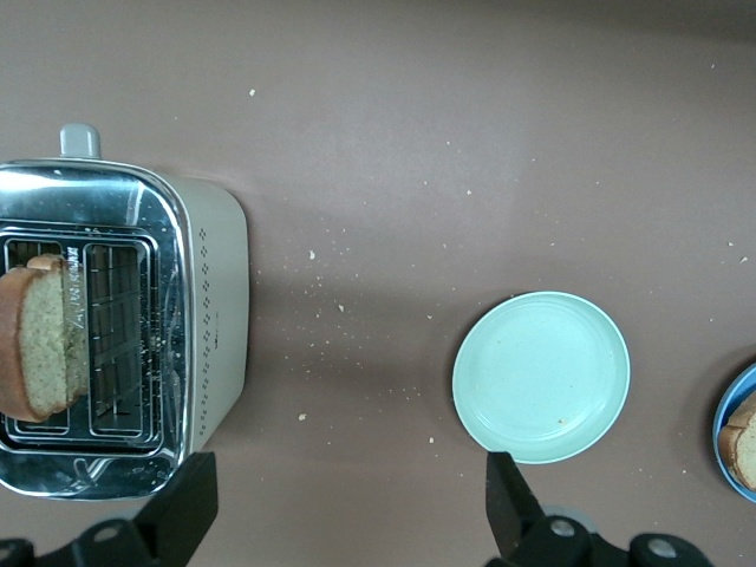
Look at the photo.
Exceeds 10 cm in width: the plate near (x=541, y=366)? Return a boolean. True
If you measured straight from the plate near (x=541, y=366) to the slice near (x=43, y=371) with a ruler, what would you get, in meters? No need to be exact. Approximately 0.46 m.
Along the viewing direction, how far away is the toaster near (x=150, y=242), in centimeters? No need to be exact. Approximately 31 cm.
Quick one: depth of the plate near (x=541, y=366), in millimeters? Approximately 520 mm.
